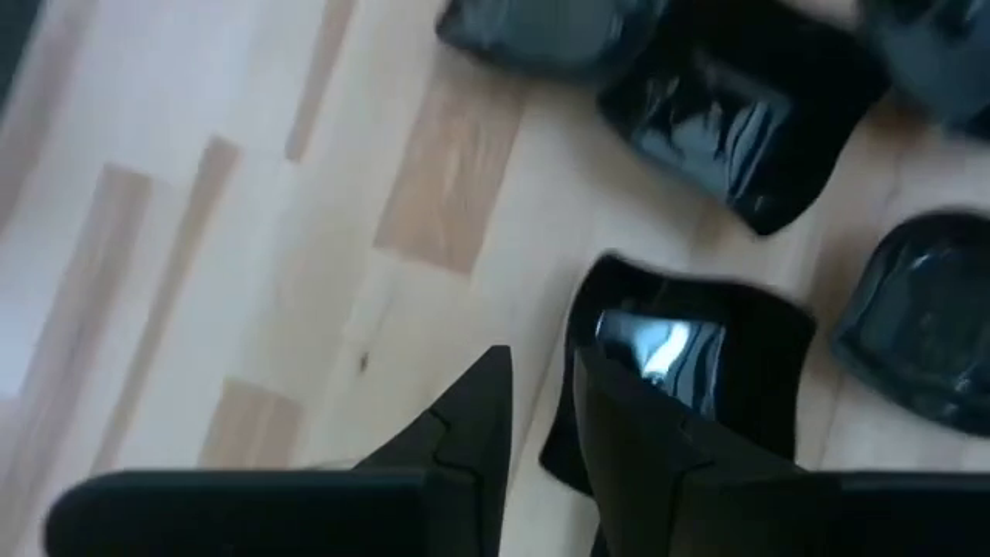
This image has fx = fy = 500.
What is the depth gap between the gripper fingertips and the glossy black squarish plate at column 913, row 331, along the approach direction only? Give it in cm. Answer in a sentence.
In the gripper's forward direction, the gap from the tips to the glossy black squarish plate at column 913, row 331 measures 7.8 centimetres.
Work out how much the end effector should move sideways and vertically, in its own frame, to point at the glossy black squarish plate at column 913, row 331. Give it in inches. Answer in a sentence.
Aligning the claw with the glossy black squarish plate at column 913, row 331 in the end effector's frame takes 5.9 inches to the right and 1.2 inches down.
